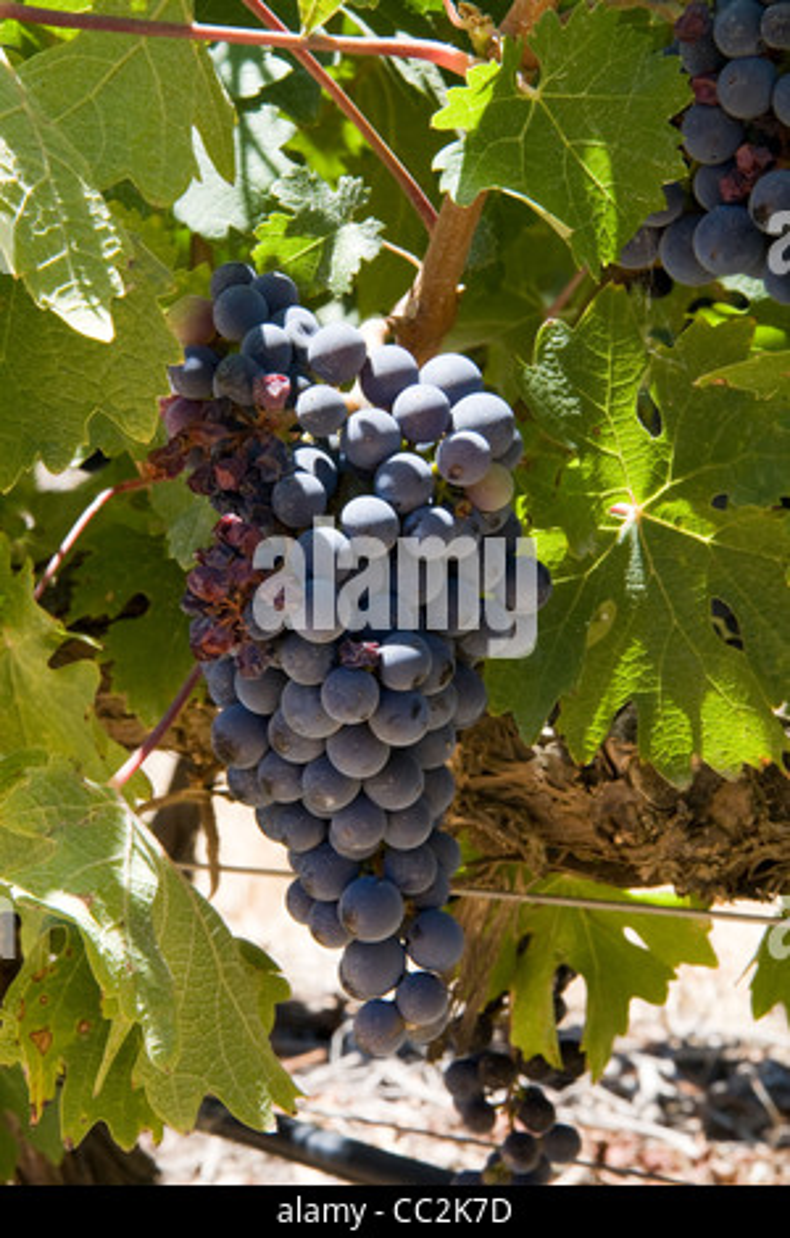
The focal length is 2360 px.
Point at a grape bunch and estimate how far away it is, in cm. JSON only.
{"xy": [356, 659], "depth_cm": 52.2}
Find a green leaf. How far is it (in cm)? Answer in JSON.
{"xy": [575, 127], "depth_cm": 55.3}
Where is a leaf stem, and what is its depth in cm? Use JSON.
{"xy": [156, 730], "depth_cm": 59.8}
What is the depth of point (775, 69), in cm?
57.7
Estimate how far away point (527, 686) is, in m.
0.574
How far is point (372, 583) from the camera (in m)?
0.532
